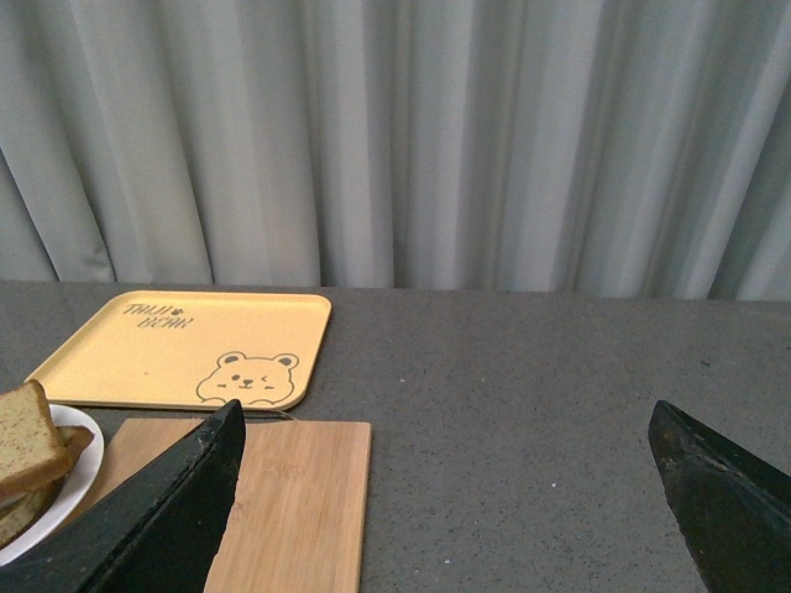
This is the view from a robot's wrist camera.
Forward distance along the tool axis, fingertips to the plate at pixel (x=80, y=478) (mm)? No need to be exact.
198 mm or so.
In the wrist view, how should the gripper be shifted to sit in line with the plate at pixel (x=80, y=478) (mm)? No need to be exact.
268 mm left and 257 mm down to line up with the plate at pixel (x=80, y=478).
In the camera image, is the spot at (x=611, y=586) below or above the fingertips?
In the camera image, the spot at (x=611, y=586) is below the fingertips.
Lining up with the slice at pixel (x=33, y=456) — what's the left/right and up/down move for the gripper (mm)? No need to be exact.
Move the gripper 280 mm left and 213 mm down.
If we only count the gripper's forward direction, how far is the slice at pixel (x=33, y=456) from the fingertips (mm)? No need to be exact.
Still 181 mm.
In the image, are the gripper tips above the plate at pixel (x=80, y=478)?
Yes.
